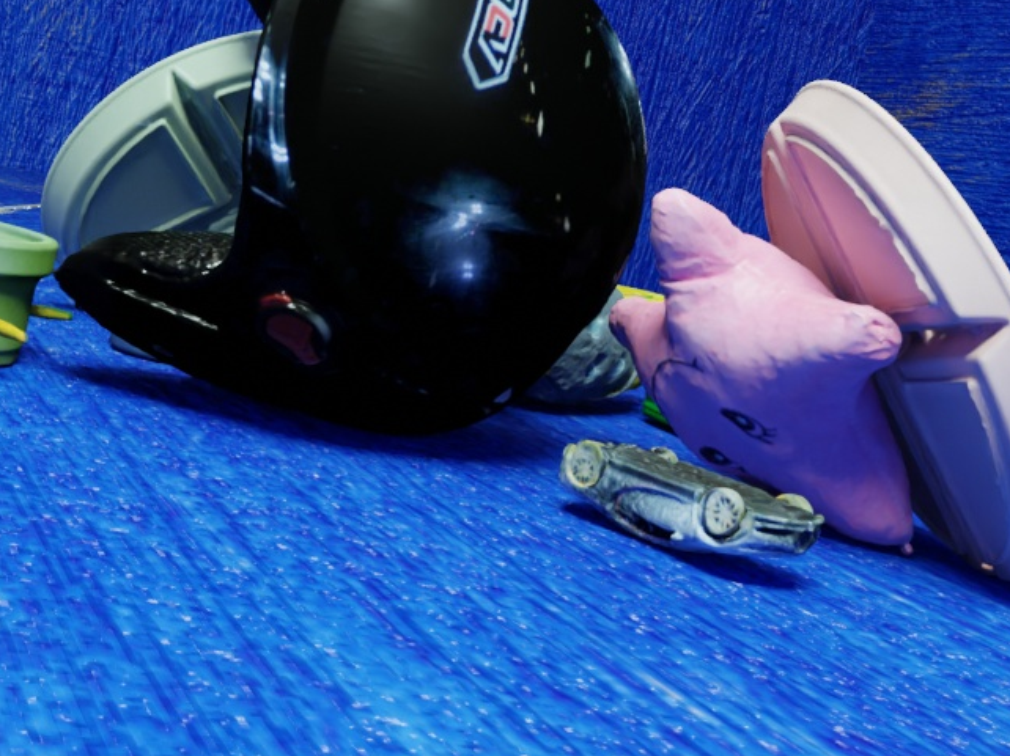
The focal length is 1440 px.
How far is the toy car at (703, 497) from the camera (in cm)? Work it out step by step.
Edges: (561, 458), (810, 548)
True size ~ 9.8 cm
Apparent size = sqrt((810 - 561)**2 + (548 - 458)**2) = 265 px
Depth = focal length * true size / apparent size = 1440 * 9.8 / 265 = 53.3 cm
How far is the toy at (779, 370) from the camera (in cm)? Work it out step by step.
Edges: (609, 321), (911, 510)
True size ~ 15.6 cm
Apparent size = sqrt((911 - 609)**2 + (510 - 321)**2) = 356 px
Depth = focal length * true size / apparent size = 1440 * 15.6 / 356 = 63.1 cm
